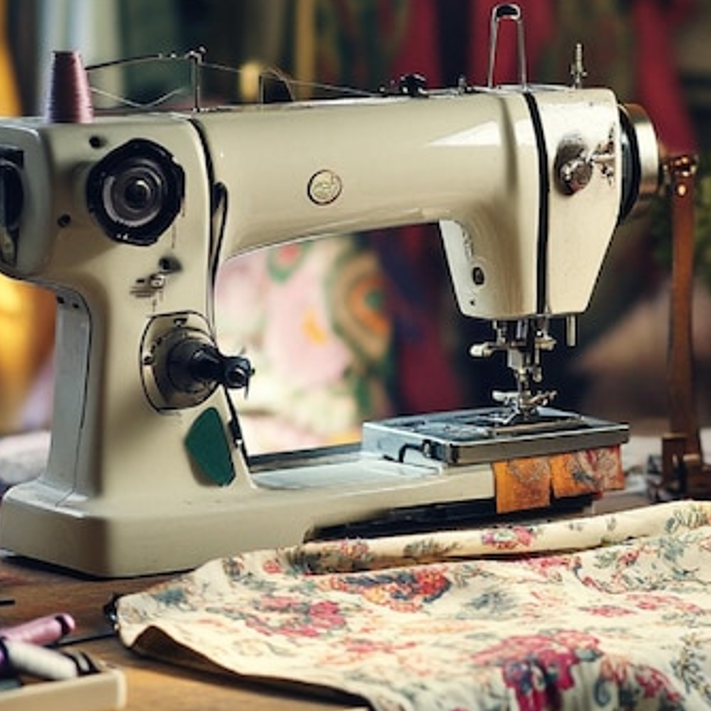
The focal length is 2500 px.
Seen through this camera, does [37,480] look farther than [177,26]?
No

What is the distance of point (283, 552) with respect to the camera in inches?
83.7

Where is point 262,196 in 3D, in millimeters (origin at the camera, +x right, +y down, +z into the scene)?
(-84, -143, 2243)

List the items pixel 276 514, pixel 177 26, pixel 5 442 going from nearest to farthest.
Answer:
pixel 276 514 < pixel 5 442 < pixel 177 26

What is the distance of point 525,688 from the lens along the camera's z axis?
5.96 ft

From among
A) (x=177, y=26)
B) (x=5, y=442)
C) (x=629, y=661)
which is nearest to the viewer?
(x=629, y=661)

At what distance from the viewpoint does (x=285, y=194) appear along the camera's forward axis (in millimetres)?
2254

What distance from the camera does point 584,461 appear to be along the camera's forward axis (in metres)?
2.39

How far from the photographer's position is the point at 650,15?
469cm

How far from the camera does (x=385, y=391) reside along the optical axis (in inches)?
164

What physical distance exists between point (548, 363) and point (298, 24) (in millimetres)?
776

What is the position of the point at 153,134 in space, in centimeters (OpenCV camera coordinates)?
(-17, -19, 217)

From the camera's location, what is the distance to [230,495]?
7.30 ft

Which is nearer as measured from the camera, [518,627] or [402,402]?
[518,627]

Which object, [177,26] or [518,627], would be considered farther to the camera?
[177,26]

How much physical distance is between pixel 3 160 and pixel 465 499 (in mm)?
529

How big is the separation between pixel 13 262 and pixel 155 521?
0.84ft

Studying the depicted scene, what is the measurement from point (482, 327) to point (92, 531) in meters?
2.45

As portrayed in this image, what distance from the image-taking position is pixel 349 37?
14.5 ft

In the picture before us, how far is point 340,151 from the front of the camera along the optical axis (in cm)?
227

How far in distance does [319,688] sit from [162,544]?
16.2 inches

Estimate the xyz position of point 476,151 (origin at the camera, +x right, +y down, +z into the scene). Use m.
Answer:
(0.11, -0.19, 2.34)

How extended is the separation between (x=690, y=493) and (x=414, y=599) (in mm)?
559
